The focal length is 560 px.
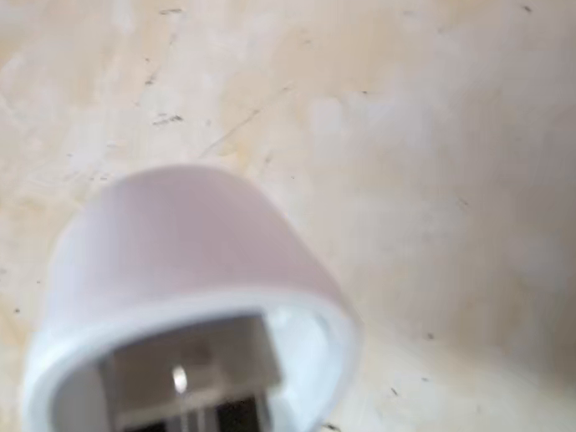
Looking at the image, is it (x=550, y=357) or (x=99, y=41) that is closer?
(x=550, y=357)

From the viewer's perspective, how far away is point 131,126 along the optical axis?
25.9 centimetres

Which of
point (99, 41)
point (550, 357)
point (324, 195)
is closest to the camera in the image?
point (550, 357)

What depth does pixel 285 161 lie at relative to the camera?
0.225 m

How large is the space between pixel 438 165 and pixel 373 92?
0.114 ft

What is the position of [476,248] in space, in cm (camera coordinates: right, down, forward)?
(5.7, 0.8, 19.5)

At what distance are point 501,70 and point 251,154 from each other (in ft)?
0.309

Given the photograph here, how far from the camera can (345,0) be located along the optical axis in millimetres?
221

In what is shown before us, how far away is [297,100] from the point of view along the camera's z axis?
226 millimetres

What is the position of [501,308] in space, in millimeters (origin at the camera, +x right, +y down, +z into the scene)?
(63, 25, 191)

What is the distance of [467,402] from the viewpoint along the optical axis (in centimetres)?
19.2

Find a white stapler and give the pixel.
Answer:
(186, 292)

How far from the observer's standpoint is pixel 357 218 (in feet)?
0.694

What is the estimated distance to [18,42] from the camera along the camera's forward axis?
302 mm

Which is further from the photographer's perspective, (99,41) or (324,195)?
(99,41)

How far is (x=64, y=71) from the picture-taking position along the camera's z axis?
0.928 feet

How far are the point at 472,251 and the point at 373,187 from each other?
0.037 m

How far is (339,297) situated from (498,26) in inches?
6.28
